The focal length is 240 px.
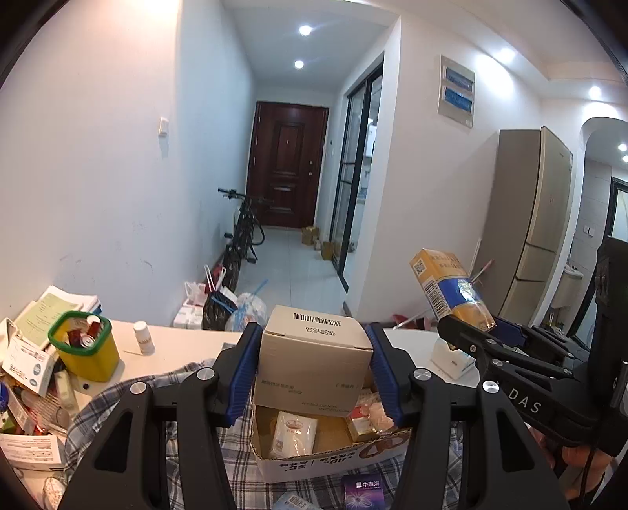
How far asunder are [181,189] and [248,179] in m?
2.628

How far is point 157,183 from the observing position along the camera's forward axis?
38.54 inches

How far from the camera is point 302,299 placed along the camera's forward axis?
2104 mm

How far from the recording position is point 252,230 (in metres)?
2.467

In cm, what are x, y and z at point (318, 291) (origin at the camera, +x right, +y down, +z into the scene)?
(4.2, 25.0, 229.2)

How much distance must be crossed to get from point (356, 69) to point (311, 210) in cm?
246.9

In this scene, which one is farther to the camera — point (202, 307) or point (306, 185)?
point (306, 185)

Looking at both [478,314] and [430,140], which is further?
[430,140]

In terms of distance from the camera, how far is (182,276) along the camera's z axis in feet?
4.845

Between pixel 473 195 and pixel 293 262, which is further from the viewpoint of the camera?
pixel 293 262

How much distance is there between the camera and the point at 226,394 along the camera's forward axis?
6.4 centimetres

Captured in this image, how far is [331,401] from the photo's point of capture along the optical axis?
0.101m

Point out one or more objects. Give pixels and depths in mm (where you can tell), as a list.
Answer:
- open cardboard carton (326, 457): 198 mm
- white packet (294, 434): 260 mm
- small beige cardboard box (314, 363): 97 mm
- purple pack (363, 489)
- cigarette carton (450, 288): 164 mm
- white pill bottle (143, 337): 363 mm

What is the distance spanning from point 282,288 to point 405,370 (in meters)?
2.212

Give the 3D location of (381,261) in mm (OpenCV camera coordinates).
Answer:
(452, -24, 1573)

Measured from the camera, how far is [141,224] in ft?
2.936

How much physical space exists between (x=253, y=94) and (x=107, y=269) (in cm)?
341.3

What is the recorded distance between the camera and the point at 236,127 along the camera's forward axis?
7.760 feet
